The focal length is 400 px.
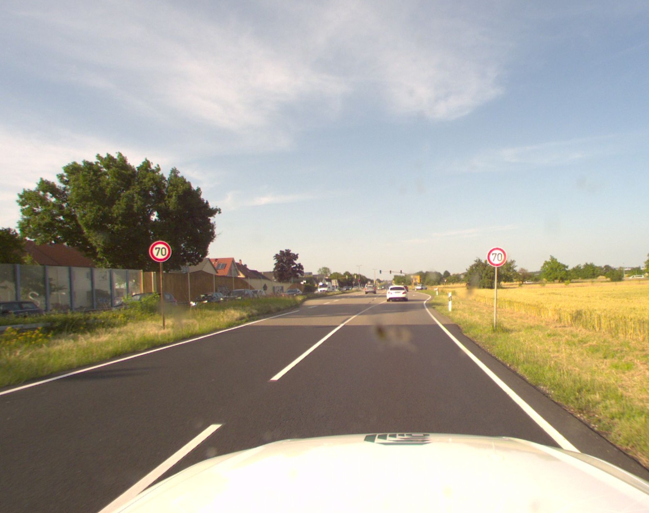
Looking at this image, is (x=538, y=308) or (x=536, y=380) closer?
(x=536, y=380)

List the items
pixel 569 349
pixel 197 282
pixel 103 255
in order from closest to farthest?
pixel 569 349, pixel 103 255, pixel 197 282

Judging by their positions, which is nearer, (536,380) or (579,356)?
(536,380)

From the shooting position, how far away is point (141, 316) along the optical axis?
51.4 feet

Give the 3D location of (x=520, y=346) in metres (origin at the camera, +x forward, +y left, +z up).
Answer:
(8.16, -4.36, -1.96)

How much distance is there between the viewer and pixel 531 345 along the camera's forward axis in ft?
27.3

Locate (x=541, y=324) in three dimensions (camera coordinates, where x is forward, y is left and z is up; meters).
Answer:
(13.65, -8.07, -2.49)

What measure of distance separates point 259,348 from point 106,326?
5.58 meters

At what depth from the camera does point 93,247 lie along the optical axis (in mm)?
42934

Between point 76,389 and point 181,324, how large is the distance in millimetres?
8167

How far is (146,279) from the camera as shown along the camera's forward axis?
38913mm

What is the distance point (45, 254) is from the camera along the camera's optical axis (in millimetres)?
59188

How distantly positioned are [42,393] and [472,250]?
10.5 m

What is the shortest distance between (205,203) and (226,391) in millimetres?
39440

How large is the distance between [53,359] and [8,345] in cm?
152

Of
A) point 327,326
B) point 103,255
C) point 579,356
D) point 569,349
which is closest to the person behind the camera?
point 579,356

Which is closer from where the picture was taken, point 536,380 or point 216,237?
point 536,380

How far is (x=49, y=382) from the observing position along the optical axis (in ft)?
23.8

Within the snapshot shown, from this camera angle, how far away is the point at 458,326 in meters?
13.5

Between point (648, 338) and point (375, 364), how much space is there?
24.9 ft

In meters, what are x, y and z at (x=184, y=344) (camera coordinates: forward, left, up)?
(11.18, 3.54, -2.32)

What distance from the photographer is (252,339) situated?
464 inches

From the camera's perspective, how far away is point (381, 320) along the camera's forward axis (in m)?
16.6
